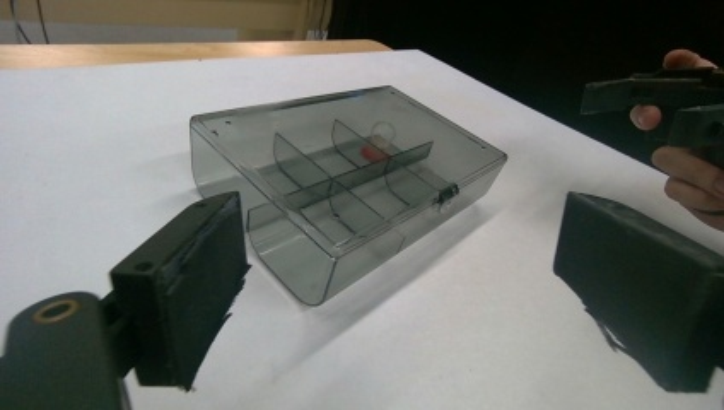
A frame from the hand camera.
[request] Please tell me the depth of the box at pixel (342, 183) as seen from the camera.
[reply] About 24.3 centimetres
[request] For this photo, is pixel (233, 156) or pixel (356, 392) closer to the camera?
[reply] Pixel (356, 392)
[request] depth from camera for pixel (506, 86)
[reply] About 108.5 centimetres
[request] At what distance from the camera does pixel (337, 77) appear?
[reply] About 44.7 centimetres
